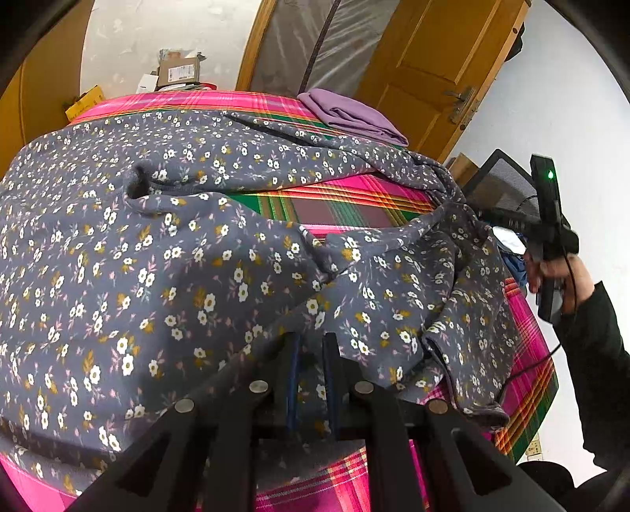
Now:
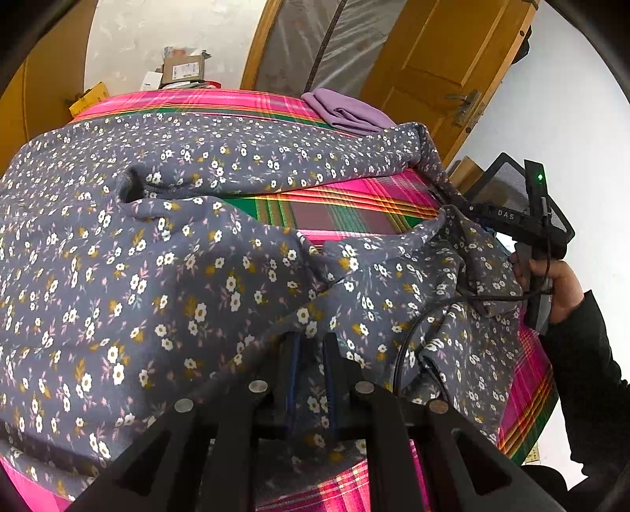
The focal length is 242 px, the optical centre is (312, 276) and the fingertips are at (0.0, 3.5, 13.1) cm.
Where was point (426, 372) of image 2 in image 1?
[429, 356]
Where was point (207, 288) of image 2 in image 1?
[215, 279]
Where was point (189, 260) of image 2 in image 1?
[196, 253]
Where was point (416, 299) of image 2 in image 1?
[415, 288]
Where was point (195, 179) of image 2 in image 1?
[199, 176]
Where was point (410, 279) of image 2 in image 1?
[409, 270]
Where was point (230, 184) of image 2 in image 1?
[234, 180]
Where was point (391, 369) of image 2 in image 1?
[395, 355]
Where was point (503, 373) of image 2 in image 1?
[502, 362]
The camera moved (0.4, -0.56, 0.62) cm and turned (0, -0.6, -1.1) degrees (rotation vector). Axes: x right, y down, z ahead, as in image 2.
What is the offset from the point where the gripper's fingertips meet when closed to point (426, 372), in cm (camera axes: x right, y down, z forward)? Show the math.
Match in image 1: (429, 356)
Lens distortion: too large to triangulate
Depth ~ 13.3 cm
Right of the camera ~ 7.2 cm
Down from the camera ~ 6.1 cm
Offset = (right, down, depth) - fingertips = (7.2, 6.1, 13.3) - (0.0, 3.5, 13.1) = (7.2, 2.6, 0.2) cm
Between the fingers? no
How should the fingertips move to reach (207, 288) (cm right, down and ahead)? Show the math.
Match in image 1: (215, 279)
Lens distortion: too large to triangulate
Depth ~ 12.1 cm
Right of the camera ~ -5.6 cm
Down from the camera ~ 0.6 cm
Offset = (right, down, depth) - fingertips = (-5.6, 0.6, 12.1) - (0.0, 3.5, 13.1) = (-5.6, -2.9, -1.0) cm
Between the fingers? no
